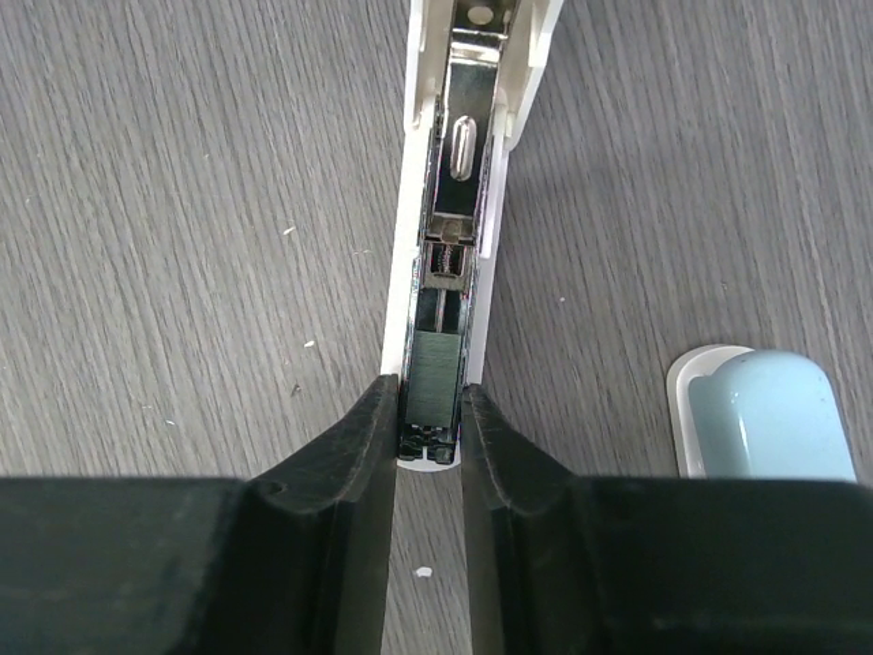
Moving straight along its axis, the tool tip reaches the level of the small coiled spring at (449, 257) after 13mm.
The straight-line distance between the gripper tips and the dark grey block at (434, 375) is 17mm.
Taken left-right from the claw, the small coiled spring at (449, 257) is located 5mm right.
